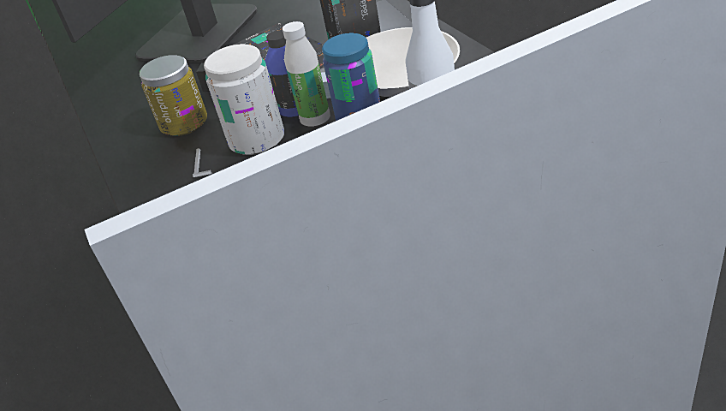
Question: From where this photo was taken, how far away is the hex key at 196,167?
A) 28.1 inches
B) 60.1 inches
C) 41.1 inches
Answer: C

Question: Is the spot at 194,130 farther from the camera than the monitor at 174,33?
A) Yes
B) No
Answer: B

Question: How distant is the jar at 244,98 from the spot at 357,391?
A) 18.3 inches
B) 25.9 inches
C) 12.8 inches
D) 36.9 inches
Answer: A

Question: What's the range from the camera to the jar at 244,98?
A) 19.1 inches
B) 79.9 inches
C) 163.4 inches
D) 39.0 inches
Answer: D

